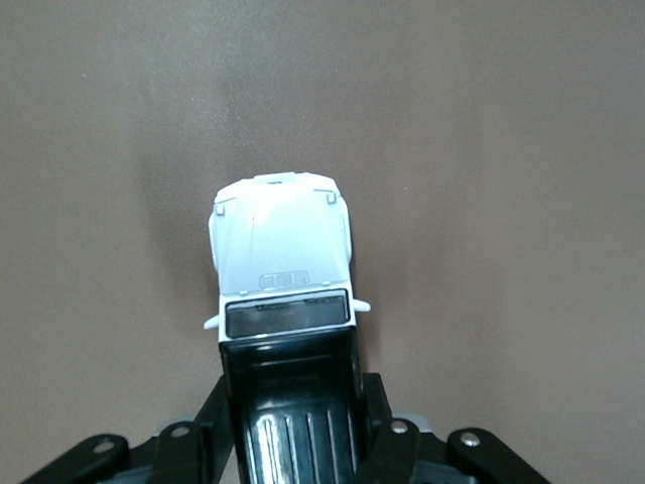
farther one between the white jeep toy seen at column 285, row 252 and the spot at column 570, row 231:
The spot at column 570, row 231.
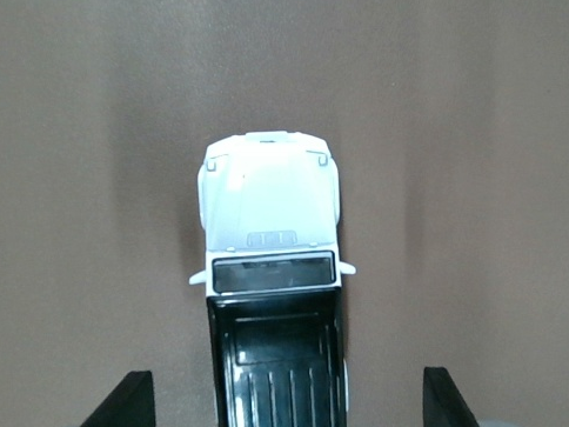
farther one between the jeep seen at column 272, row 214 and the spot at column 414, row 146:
The spot at column 414, row 146.
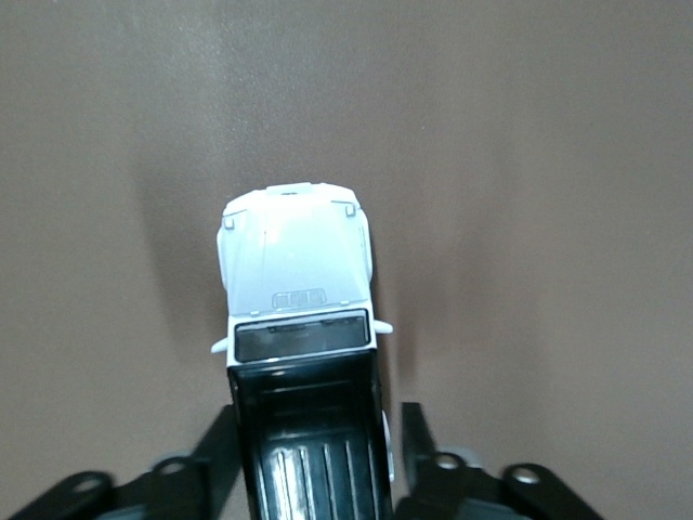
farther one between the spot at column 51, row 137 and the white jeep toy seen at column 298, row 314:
The spot at column 51, row 137.
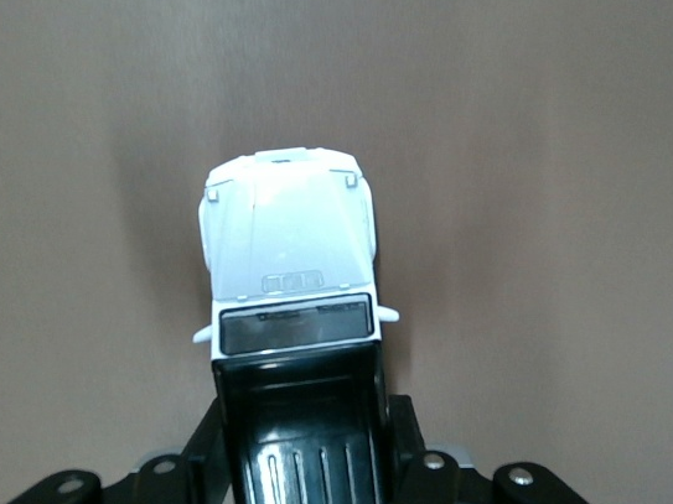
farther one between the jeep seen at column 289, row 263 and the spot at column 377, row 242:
The spot at column 377, row 242.
